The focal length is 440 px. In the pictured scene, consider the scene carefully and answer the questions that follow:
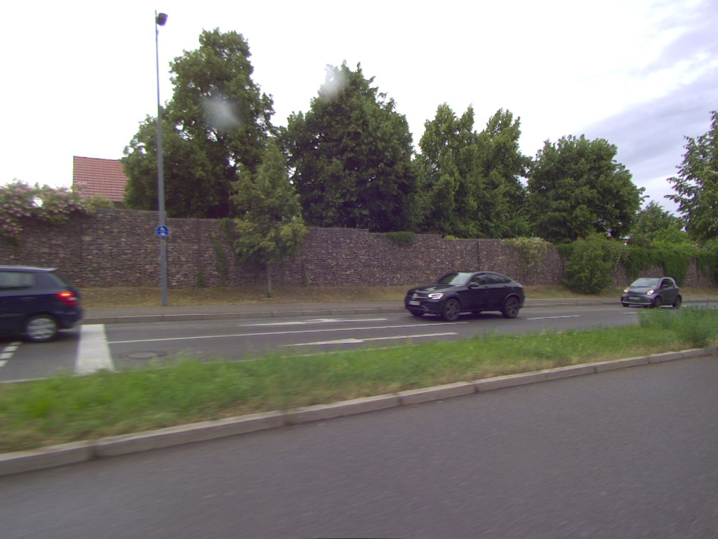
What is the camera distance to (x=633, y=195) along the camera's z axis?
35.6 meters

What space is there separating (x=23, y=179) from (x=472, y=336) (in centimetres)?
1624

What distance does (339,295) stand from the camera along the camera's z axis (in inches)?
818

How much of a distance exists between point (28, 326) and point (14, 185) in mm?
9294

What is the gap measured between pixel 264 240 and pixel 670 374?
1381 centimetres

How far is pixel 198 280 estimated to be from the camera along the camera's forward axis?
61.0ft

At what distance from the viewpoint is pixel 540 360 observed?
6.91 metres

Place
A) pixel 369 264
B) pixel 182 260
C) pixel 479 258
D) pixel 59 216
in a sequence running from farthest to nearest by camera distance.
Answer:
pixel 479 258, pixel 369 264, pixel 182 260, pixel 59 216

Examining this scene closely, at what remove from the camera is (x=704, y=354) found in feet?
27.6

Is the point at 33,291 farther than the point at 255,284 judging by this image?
No

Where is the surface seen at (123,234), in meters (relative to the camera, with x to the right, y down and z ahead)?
(-9.28, -1.32, 17.32)

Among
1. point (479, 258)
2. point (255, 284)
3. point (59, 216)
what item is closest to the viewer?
point (59, 216)

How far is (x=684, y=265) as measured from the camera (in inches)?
1517

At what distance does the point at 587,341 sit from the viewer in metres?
8.78

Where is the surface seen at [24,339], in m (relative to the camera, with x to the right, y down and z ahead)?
(-6.60, 1.32, 8.68)

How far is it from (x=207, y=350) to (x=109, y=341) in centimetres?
216

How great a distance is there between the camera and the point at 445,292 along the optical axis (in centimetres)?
1443

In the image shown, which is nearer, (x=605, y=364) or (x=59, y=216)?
(x=605, y=364)

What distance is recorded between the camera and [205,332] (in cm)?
992

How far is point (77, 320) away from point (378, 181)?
57.9 ft

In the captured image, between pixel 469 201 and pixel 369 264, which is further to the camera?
pixel 469 201

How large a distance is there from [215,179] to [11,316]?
15.1 meters

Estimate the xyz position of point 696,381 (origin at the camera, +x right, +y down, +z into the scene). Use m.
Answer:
(4.78, 1.52, 6.29)
